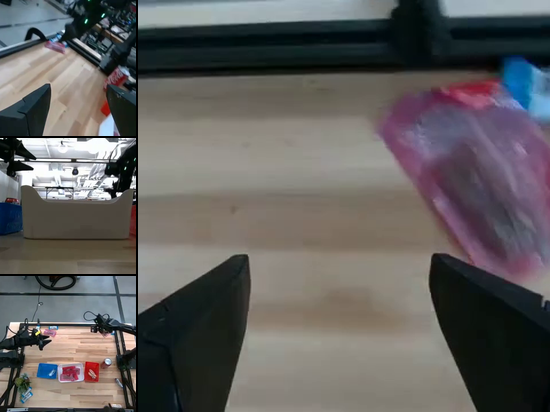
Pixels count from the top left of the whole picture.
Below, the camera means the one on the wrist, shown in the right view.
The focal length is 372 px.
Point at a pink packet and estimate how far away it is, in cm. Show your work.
Position in the image: (491, 177)
Edges: (437, 215), (542, 134)
Size in pixels = sqrt((542 - 437)^2 + (215 - 134)^2) = 133 px
Physical size: about 6.4 cm
Distance = focal length * physical size / size in pixels = 372 * 6.4 / 133 = 17.9 cm
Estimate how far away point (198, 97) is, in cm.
21.2
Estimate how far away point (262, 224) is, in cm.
20.4
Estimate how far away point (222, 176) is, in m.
0.21
